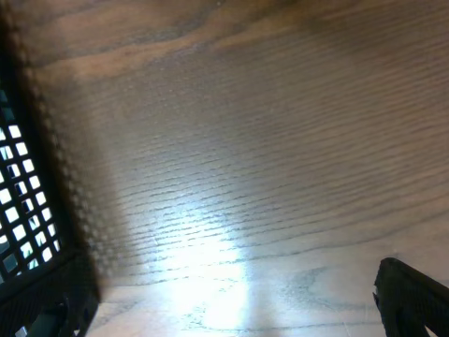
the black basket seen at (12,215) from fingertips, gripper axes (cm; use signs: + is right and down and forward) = [-13, 3, 8]
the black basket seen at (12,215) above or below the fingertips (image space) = above
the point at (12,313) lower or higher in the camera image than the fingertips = lower
